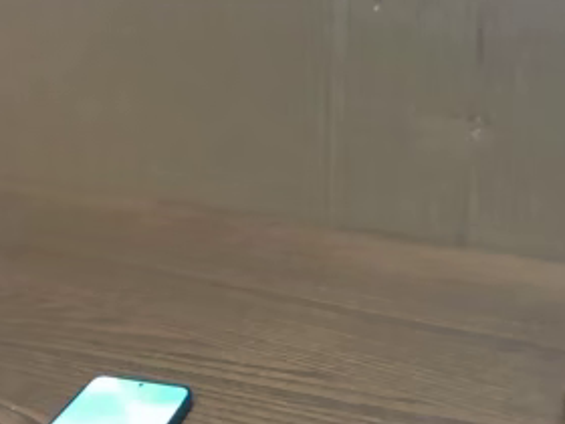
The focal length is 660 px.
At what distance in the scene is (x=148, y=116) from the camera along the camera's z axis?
793mm

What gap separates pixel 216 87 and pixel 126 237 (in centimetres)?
19.2

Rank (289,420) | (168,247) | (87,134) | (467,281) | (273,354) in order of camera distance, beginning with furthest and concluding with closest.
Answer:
(87,134) → (168,247) → (467,281) → (273,354) → (289,420)

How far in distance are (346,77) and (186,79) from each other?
196 millimetres

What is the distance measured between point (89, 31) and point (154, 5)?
0.354ft

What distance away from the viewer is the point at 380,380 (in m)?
0.438

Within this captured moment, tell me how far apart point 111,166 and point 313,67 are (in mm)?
317

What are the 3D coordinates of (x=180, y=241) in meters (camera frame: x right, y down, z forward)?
(-0.106, 0.031, 0.685)

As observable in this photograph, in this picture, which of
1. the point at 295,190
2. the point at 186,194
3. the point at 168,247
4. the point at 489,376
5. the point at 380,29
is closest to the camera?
the point at 489,376

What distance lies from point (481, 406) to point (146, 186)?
53.5 centimetres

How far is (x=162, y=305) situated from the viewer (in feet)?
1.819

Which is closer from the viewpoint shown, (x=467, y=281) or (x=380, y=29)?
(x=467, y=281)

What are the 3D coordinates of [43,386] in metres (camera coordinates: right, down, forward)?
(-0.167, 0.122, 0.449)

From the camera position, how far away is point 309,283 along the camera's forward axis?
579 mm

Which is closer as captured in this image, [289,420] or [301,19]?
[289,420]

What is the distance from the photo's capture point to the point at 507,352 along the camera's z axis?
463mm

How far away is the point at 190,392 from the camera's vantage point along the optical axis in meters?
0.421

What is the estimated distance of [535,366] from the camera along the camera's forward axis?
0.445 m

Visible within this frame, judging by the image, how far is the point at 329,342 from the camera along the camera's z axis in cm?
48.6

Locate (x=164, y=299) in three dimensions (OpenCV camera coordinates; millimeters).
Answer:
(-102, 76, 562)

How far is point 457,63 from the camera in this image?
600mm

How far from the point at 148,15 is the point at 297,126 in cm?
22.0

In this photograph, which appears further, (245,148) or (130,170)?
(130,170)
